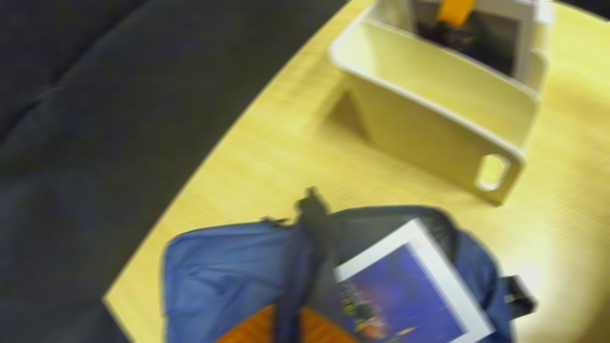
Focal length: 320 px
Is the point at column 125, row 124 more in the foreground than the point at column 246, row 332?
No
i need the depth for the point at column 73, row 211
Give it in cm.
35.8
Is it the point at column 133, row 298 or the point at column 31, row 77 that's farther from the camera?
point at column 133, row 298
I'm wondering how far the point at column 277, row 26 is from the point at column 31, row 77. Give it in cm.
44.2
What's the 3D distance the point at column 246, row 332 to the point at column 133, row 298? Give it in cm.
48.6
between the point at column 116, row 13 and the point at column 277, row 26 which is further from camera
point at column 277, row 26
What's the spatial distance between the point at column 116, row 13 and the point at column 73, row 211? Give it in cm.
31.3
